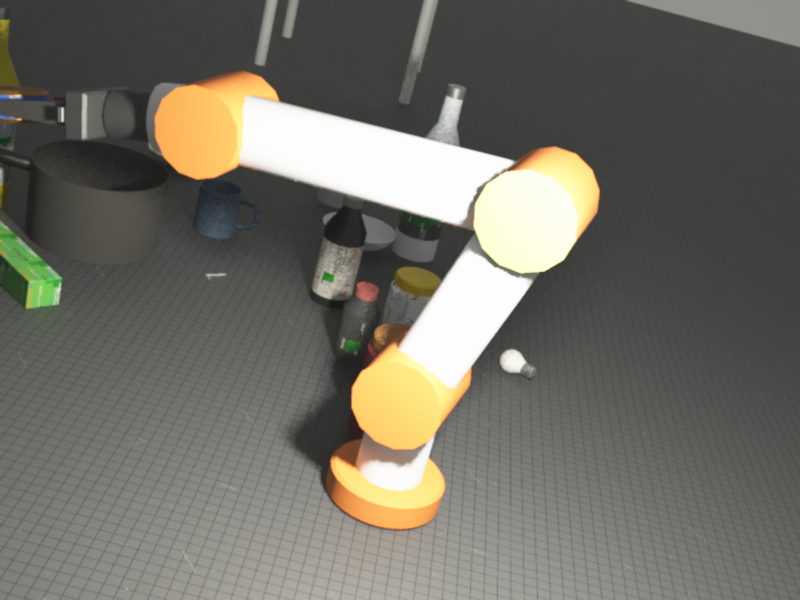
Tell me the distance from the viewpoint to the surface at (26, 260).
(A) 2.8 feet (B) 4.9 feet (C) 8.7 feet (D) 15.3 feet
B
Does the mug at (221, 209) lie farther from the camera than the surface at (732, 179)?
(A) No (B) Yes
A
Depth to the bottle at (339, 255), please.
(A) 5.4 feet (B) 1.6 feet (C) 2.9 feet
A
